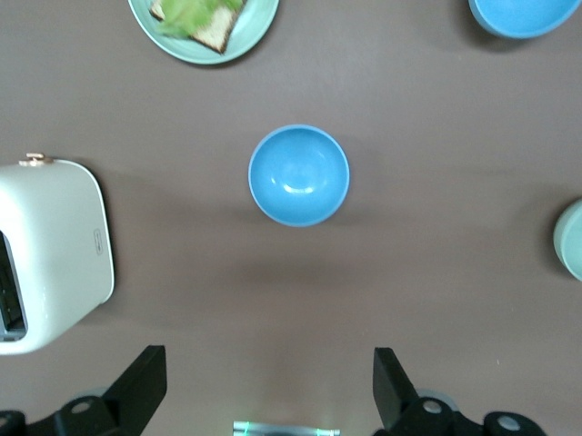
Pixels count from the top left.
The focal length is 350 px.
In the image from the wrist camera, what shift lines the gripper up on the blue bowl at (x=297, y=167)? In mm, please. To line the gripper up with the blue bowl at (x=297, y=167), it should move 15 mm right and 110 mm up.
What's the camera's distance to the blue bowl at (x=297, y=167)? In mm, please. Seen from the camera, the blue bowl at (x=297, y=167) lies at a depth of 506 mm.
